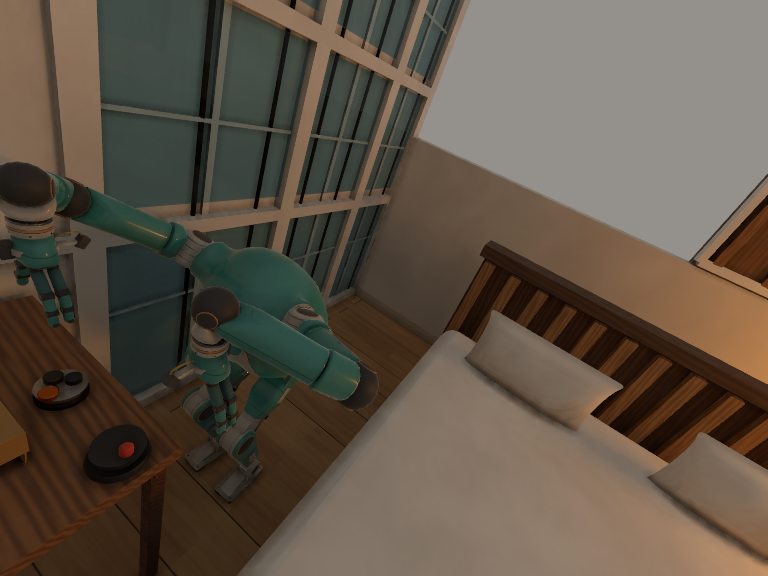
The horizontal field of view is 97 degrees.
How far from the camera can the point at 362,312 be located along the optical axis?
3020mm

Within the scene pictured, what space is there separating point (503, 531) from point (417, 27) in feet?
7.71

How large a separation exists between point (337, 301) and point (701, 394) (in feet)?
7.85

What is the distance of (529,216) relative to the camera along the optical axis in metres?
2.33

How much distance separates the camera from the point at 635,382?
173.7 centimetres

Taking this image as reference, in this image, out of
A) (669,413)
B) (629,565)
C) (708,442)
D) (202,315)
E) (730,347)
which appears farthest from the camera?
(730,347)

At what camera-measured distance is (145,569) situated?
112.5 cm

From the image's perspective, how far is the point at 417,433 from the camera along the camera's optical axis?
1.26m

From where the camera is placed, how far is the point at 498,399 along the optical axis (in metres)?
1.60

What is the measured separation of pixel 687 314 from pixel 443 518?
2021 mm

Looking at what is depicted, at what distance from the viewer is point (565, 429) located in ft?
5.21

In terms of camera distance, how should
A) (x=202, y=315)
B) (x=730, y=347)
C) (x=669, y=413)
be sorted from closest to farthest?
1. (x=202, y=315)
2. (x=669, y=413)
3. (x=730, y=347)

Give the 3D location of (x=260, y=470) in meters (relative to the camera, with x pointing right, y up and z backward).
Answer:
(-0.573, -0.847, -1.592)

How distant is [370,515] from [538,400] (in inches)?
38.34

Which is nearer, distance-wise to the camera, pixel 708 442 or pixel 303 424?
pixel 708 442

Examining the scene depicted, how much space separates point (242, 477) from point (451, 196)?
2.15 m

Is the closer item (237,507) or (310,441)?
(237,507)

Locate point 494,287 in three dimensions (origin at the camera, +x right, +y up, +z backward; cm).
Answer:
(65.2, 0.3, -202.5)

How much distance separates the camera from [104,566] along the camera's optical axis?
46.24 inches

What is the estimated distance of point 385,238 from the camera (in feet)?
9.54

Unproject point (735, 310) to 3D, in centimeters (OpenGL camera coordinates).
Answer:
(200.6, -12.8, -195.8)

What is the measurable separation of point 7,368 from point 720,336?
10.267ft

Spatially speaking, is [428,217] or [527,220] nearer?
[527,220]
